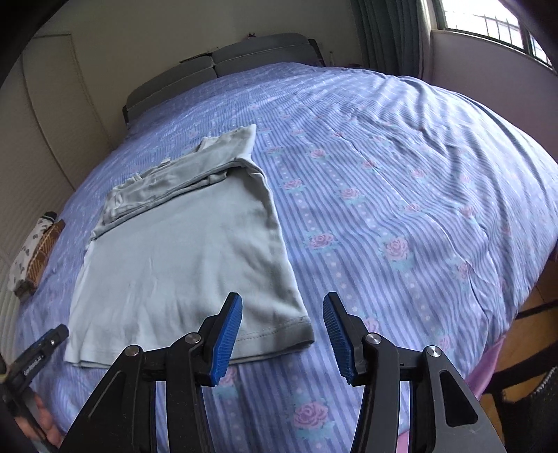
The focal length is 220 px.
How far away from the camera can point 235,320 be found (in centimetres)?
10.6

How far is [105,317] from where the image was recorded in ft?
0.58

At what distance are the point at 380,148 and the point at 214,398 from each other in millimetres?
342

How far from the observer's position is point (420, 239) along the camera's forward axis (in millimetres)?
158

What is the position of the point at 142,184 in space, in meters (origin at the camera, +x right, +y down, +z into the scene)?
(-0.257, -0.102, 0.324)

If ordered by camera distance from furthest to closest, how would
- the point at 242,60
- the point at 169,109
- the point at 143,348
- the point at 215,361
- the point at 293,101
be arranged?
the point at 242,60 > the point at 169,109 > the point at 293,101 > the point at 143,348 > the point at 215,361

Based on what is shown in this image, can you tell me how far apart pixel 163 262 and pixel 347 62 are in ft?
8.60

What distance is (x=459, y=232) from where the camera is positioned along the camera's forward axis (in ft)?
0.50

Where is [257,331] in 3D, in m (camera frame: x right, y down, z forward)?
(-0.017, 0.063, 0.138)

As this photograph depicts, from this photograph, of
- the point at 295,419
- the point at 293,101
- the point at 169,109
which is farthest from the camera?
the point at 169,109

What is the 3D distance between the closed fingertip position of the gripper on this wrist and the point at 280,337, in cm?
2.8

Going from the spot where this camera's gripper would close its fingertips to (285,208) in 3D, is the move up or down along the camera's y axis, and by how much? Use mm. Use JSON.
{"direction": "up", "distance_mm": 69}

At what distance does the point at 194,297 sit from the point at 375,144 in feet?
0.99

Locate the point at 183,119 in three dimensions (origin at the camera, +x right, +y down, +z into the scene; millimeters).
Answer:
(-362, -443, 639)

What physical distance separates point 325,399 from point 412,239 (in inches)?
5.61

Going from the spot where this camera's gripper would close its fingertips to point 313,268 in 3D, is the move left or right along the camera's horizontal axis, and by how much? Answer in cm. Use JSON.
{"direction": "right", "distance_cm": 2.3}

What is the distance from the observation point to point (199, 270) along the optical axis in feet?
0.63

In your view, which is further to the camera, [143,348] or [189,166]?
[189,166]

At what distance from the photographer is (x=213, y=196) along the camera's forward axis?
0.844 ft

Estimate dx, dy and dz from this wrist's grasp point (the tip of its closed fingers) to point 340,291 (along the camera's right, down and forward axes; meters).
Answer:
(0.041, 0.001, 0.020)

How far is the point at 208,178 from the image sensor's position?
271mm

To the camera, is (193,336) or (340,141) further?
(340,141)

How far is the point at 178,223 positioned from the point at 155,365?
211mm

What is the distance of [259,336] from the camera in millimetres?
135

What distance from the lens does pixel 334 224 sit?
197 mm

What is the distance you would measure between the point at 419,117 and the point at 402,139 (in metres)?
0.12

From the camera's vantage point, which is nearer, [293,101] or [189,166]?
[189,166]
